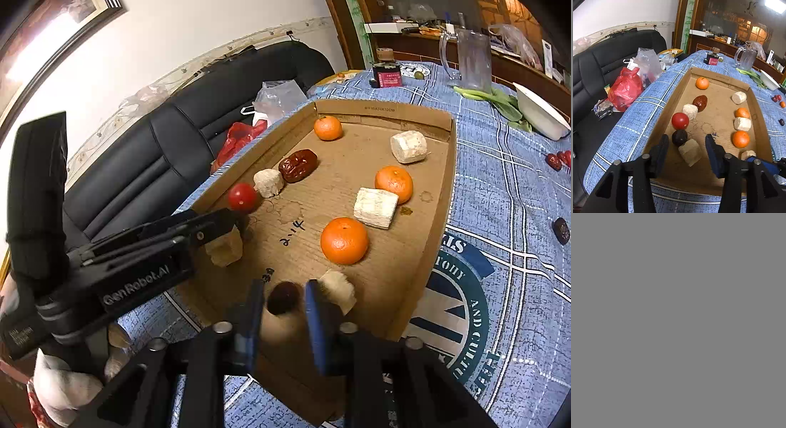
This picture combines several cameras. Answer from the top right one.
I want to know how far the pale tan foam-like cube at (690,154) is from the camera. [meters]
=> 0.118 m
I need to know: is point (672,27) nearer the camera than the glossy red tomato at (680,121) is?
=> no
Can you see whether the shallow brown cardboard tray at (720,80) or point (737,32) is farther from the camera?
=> point (737,32)
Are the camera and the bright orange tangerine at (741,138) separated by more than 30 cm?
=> no
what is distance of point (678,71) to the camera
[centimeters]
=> 31.2 cm
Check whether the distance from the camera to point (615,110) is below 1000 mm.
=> yes
